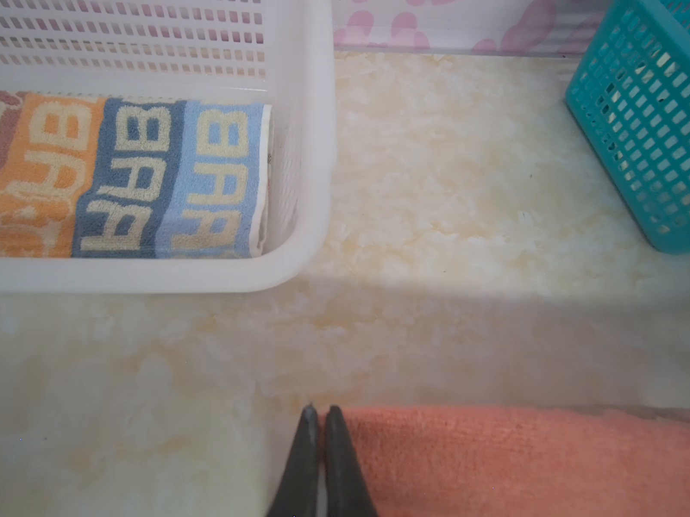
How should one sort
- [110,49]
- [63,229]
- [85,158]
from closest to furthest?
1. [63,229]
2. [85,158]
3. [110,49]

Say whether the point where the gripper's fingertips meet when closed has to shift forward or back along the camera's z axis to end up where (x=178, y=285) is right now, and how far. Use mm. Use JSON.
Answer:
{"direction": "forward", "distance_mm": 19}

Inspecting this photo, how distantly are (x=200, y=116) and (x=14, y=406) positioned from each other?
0.222 meters

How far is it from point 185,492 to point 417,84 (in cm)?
39.8

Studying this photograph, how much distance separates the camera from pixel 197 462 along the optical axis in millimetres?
174

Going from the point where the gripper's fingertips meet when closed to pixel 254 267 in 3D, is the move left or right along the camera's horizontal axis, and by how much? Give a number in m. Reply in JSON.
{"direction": "left", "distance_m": 0.029}

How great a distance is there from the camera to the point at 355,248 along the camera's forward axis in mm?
245

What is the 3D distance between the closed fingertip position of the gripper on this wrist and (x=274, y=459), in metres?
0.117

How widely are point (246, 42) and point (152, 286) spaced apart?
0.221 meters

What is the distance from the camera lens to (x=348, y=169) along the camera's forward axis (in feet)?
0.905

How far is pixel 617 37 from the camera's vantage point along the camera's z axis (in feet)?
0.898

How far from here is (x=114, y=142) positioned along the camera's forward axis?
203mm

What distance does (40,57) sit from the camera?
0.240 meters

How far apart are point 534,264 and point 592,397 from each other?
0.323 feet

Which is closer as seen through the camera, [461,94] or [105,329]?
[105,329]

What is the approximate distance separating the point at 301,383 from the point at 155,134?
203 millimetres

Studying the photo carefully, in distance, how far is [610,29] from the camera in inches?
11.00

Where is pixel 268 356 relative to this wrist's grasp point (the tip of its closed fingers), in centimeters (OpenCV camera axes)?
(-4.6, 1.5, 11.0)

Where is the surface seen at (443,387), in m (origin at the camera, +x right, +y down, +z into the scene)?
(0.069, 0.086, 0.214)

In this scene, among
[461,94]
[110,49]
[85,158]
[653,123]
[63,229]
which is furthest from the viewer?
[461,94]

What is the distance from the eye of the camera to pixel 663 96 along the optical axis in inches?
9.82

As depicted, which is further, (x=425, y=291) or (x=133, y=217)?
(x=425, y=291)

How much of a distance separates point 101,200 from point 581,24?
562 mm

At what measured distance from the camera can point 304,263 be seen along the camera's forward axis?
124 mm

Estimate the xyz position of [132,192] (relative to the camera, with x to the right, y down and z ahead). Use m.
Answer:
(-0.151, -0.044, 0.194)

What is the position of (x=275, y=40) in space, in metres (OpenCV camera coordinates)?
(-0.058, -0.170, 0.237)
